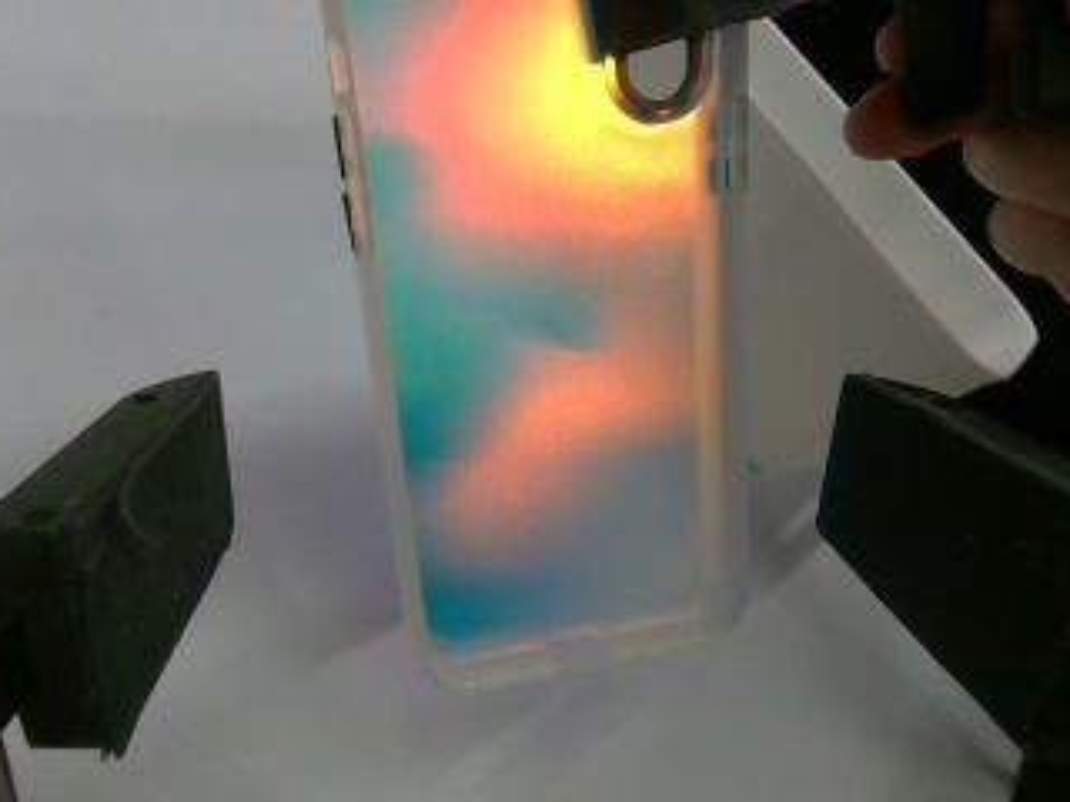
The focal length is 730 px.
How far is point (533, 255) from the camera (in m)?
0.133
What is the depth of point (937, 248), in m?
0.299
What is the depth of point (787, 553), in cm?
29.0
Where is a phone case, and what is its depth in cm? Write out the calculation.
Location: (543, 202)
Edge pixels: (369, 344), (740, 344)
Apparent size = 740 - 369 = 371 px
Physical size ~ 7.3 cm
Depth = focal length * physical size / apparent size = 730 * 7.3 / 371 = 14.4 cm
